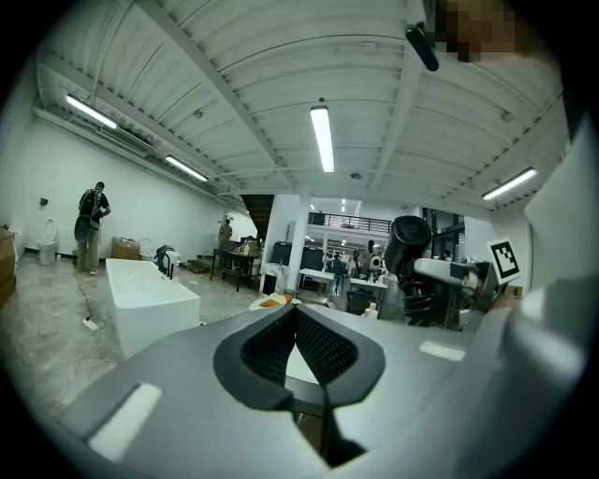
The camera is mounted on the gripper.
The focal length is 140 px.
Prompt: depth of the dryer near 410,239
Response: Close to 7.6 in.

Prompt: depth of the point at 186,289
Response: Close to 49.0 in.

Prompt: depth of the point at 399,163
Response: Close to 79.7 in.

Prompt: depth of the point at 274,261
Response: Close to 144.7 in.

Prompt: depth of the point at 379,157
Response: Close to 80.6 in.

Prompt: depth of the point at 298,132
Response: Close to 74.4 in.

